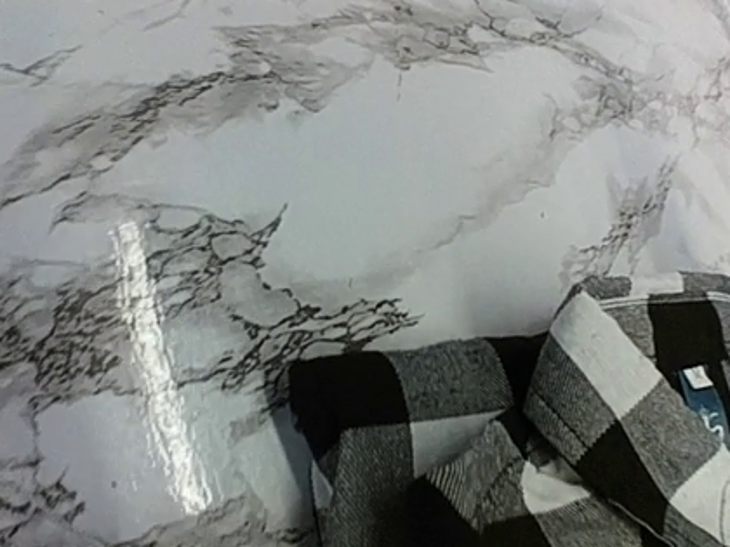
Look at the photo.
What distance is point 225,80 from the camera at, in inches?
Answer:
It's roughly 7.5 in from the lens.
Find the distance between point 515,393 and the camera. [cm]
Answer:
Roughly 17.0 cm from the viewpoint.
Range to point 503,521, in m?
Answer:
Looks like 0.143 m.
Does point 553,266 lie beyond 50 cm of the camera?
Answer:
no
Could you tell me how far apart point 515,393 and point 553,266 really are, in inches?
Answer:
Close to 3.2 in.
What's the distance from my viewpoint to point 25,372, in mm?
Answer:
About 144 mm.
